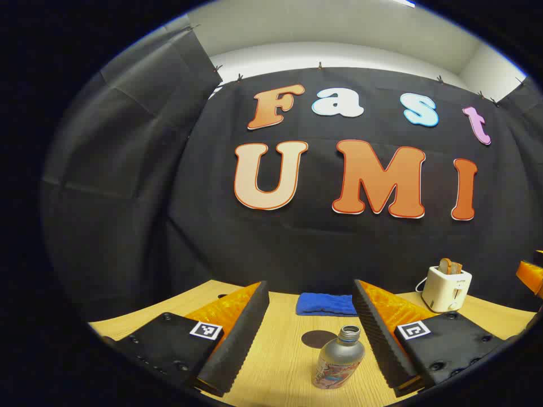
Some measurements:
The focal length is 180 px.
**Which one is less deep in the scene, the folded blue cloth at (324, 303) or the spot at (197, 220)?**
the folded blue cloth at (324, 303)

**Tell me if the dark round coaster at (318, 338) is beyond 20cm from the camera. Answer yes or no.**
yes

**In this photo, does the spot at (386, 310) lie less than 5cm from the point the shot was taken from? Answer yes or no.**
no

